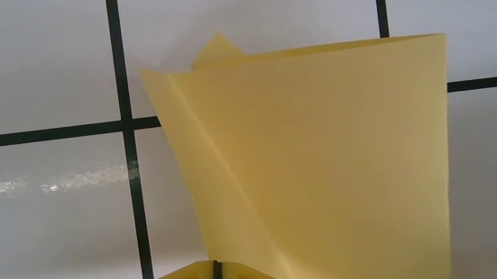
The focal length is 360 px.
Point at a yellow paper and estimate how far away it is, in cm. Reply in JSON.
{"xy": [309, 148], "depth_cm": 13.1}
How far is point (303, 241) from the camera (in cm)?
13.4
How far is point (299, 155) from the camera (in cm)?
13.1
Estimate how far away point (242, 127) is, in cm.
12.9
